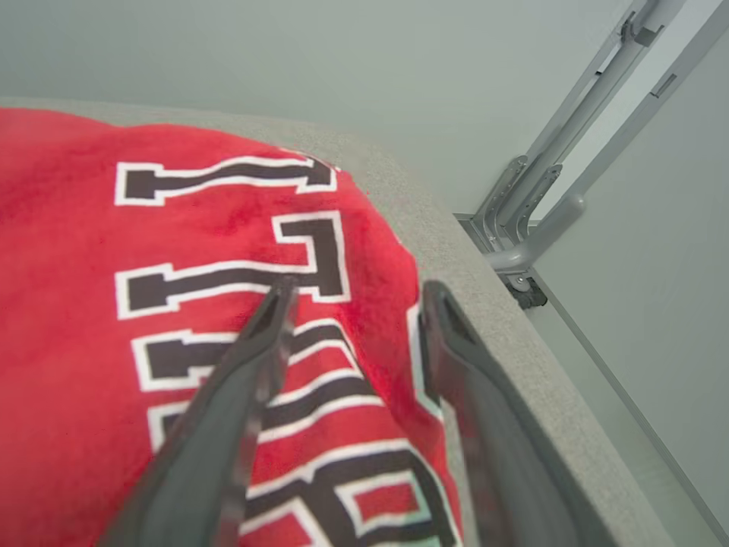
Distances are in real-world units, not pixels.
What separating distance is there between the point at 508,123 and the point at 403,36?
0.890ft

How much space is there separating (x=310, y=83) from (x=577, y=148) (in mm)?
512

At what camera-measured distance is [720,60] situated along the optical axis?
0.43 meters

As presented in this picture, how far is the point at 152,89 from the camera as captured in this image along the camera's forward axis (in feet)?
1.55

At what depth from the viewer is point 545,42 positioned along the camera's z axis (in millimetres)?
563

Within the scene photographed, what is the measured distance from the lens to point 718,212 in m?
0.44

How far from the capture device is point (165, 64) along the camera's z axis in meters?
0.45

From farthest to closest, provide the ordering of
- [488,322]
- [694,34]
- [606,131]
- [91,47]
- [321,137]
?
[606,131], [694,34], [91,47], [321,137], [488,322]

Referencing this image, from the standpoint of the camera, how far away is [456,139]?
2.194ft

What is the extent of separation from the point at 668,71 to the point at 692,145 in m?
0.12

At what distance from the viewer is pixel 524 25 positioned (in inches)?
21.01

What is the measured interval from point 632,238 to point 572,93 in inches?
11.19

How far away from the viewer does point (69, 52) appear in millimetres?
415

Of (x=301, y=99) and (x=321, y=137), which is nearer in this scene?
(x=321, y=137)

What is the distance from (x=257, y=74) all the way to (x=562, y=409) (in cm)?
51.7

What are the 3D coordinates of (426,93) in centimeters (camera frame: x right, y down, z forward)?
(9.8, -28.6, 58.3)

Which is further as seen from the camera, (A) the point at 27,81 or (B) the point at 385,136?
(B) the point at 385,136

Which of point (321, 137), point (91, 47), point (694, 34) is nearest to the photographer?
point (321, 137)

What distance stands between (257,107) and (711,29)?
0.61m

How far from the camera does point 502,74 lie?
58.8cm

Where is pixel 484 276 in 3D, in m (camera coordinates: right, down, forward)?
(0.080, 0.002, 0.249)

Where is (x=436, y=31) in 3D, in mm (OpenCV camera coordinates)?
(101, -340, 513)

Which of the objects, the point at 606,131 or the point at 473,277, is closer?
the point at 473,277
